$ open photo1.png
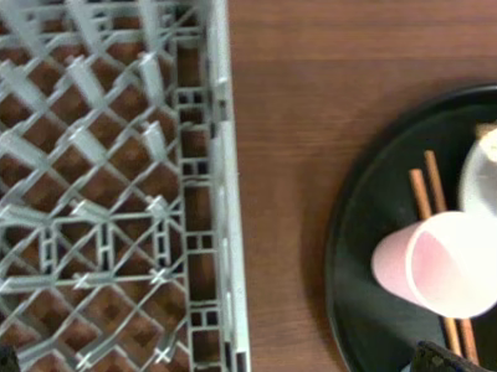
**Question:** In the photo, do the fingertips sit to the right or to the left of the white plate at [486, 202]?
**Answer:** left

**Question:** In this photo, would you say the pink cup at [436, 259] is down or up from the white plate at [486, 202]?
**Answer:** down

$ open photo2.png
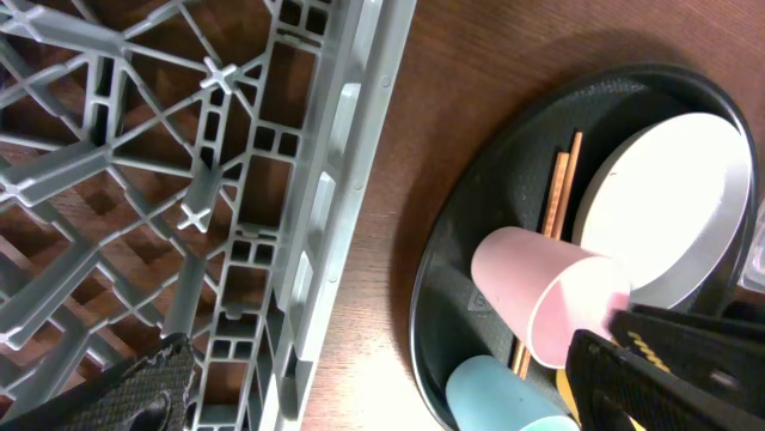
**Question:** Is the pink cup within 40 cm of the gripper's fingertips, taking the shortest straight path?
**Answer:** yep

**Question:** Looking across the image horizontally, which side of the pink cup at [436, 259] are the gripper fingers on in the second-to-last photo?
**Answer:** left

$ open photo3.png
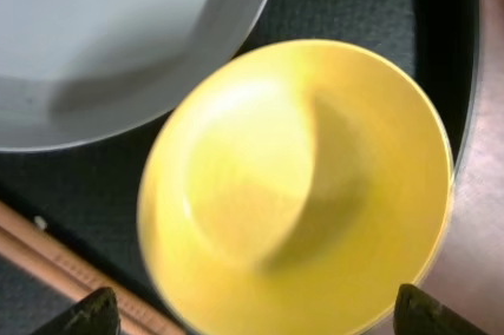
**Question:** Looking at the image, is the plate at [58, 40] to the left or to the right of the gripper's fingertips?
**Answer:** left

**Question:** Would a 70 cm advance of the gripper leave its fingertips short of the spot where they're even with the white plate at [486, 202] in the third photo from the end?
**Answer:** nope

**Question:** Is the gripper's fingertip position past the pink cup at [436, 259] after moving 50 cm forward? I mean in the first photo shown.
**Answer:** yep

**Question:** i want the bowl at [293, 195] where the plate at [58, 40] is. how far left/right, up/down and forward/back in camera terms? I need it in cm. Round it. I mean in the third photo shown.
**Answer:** left by 9, then up by 6, then back by 4

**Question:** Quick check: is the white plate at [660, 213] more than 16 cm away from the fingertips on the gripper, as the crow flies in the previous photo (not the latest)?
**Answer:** yep

